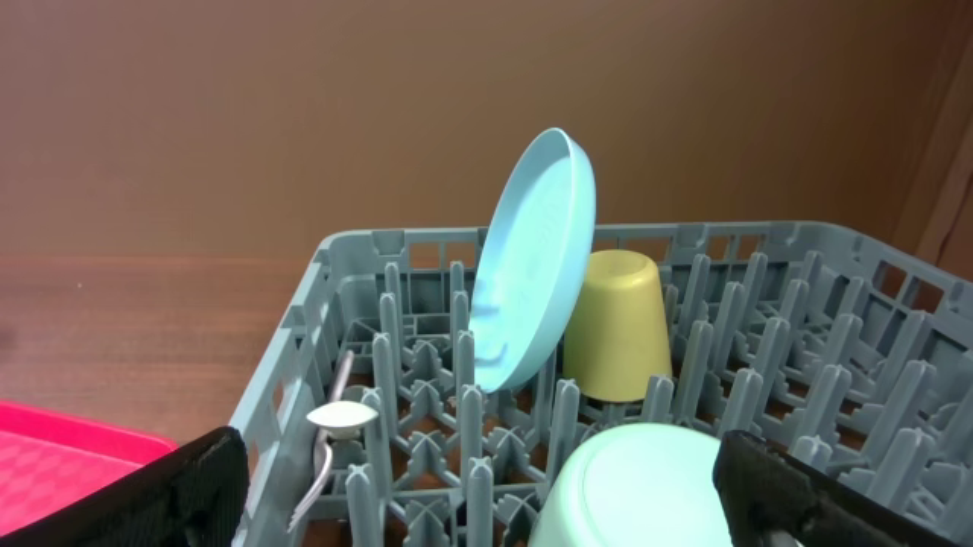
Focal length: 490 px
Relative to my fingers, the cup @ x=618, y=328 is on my right.
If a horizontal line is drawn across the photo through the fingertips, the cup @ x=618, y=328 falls above it.
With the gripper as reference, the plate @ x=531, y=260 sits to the right.
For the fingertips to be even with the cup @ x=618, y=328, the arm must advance 197 millimetres.
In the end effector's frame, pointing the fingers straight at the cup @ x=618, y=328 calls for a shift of 84 millimetres right and 91 millimetres down.
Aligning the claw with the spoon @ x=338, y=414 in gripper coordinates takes 65 millimetres left and 78 millimetres down.
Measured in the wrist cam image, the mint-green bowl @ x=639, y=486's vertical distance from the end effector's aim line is 92 millimetres down.
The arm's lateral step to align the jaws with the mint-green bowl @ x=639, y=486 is 64 millimetres right.
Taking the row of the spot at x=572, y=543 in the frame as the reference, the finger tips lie above it.
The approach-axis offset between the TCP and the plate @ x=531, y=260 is 288 millimetres.
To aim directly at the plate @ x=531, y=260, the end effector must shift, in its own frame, down.
